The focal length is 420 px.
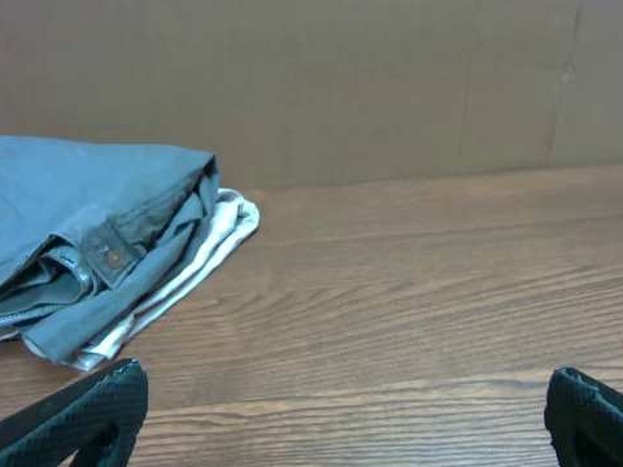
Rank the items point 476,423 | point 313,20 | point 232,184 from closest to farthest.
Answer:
point 476,423
point 313,20
point 232,184

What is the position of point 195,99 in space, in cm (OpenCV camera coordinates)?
(-14.7, -17.2, 55.3)

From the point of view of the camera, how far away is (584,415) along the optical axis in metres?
0.076

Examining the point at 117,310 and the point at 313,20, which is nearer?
the point at 117,310

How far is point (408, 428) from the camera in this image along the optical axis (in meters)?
0.267

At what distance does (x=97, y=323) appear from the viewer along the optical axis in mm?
331

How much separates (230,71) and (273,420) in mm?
420

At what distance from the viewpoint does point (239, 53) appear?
0.526 meters

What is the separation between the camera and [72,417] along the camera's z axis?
75mm

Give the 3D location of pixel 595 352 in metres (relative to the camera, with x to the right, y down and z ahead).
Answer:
(0.218, 0.092, 0.304)

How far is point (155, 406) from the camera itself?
30.3cm

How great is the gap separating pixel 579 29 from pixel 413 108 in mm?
239

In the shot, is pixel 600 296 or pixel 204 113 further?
pixel 204 113

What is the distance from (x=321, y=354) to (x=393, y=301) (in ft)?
0.290

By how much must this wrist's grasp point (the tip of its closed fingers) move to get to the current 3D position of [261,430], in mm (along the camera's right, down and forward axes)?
(-40, 95, 183)

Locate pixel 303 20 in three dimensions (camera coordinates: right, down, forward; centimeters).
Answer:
(-0.9, -25.6, 50.7)

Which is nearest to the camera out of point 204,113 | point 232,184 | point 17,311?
point 17,311

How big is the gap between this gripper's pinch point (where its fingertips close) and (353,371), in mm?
229

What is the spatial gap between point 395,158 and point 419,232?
0.162 metres

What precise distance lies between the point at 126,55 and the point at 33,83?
122 millimetres

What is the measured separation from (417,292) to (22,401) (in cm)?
31.9

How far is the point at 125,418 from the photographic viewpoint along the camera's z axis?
9.1cm

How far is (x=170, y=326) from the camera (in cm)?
37.6

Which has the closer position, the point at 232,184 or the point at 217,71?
the point at 217,71

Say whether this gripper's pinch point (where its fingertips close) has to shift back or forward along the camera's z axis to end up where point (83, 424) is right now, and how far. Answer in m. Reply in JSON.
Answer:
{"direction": "back", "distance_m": 0.017}

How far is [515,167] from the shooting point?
619mm

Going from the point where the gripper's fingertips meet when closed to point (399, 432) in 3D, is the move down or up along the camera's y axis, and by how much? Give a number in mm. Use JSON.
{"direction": "down", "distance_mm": 94}
